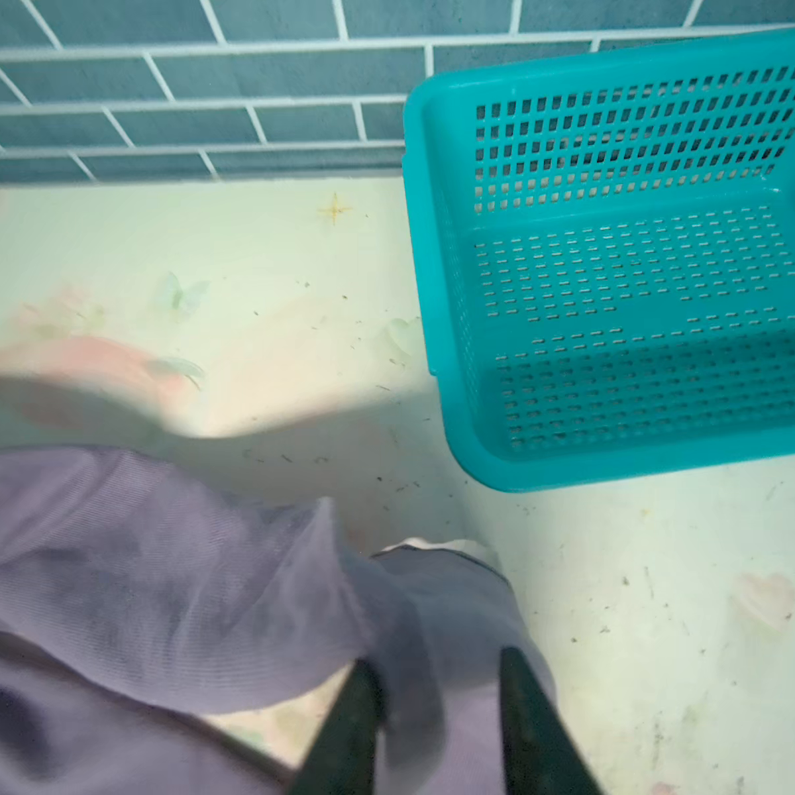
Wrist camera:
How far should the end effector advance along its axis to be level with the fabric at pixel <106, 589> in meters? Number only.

0.106

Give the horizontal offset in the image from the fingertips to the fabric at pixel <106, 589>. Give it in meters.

left by 0.164

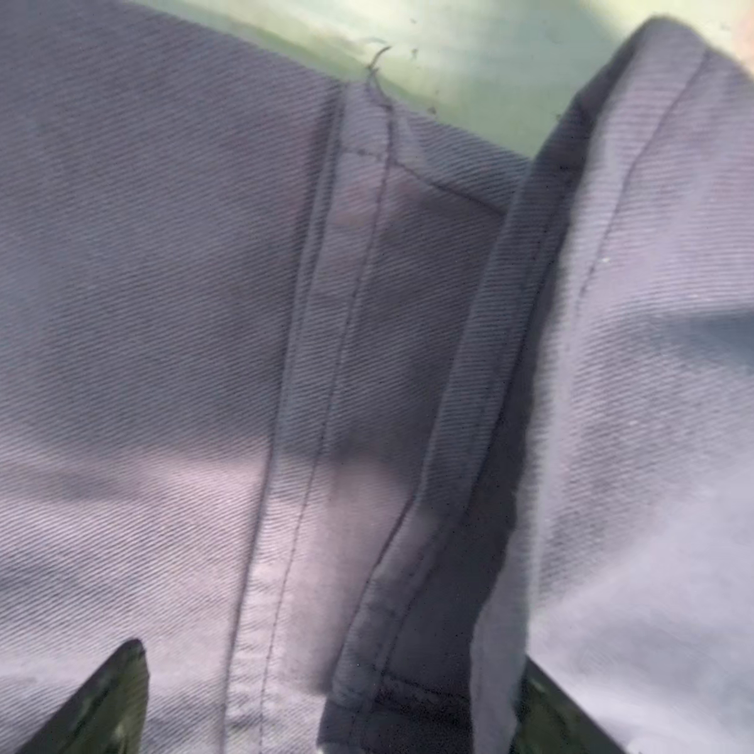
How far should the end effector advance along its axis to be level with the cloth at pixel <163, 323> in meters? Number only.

0.054

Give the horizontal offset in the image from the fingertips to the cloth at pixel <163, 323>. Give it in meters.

left by 0.041

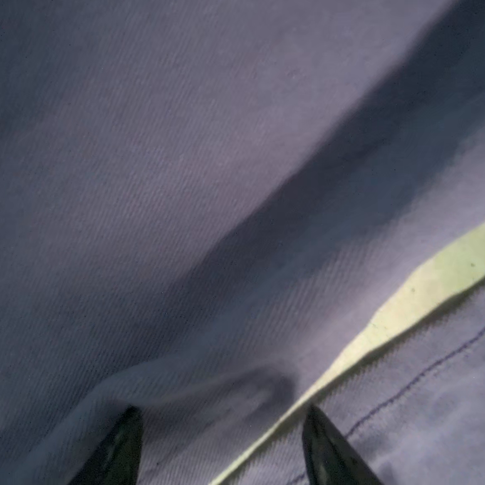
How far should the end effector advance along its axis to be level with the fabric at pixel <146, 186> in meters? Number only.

0.024

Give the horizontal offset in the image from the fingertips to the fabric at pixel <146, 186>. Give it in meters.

left by 0.022

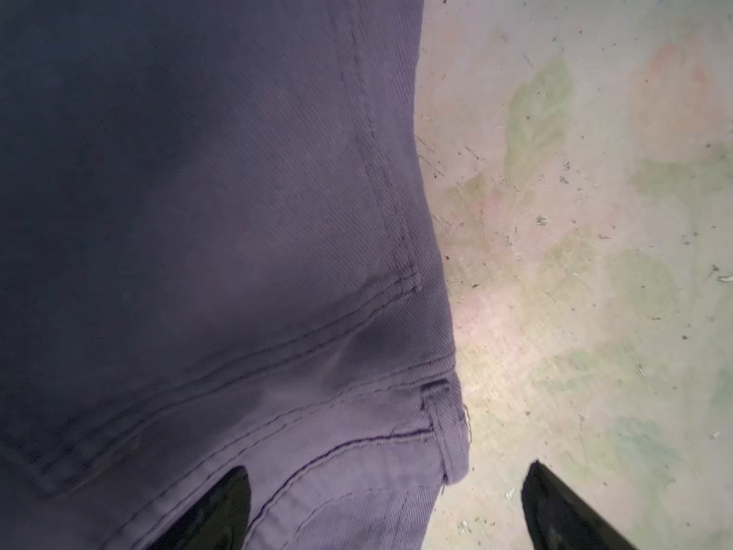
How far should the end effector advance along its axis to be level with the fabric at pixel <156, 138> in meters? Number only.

0.068

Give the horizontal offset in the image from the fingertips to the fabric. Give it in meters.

left by 0.084

